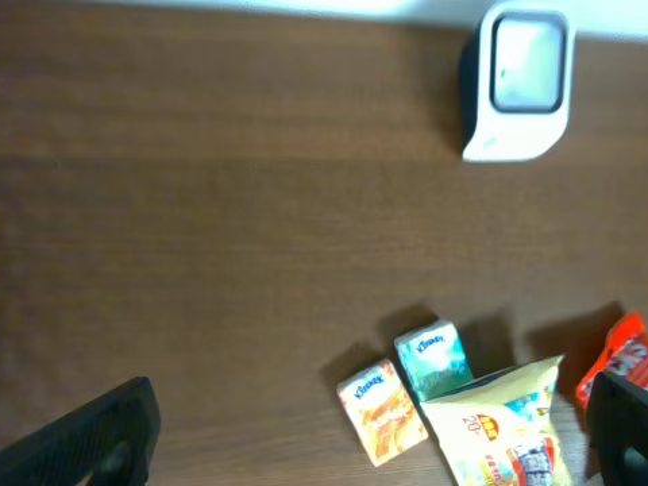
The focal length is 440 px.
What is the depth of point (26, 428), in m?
0.351
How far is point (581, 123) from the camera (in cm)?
47.7
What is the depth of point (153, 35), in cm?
40.7
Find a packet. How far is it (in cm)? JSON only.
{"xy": [490, 423], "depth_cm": 37.0}
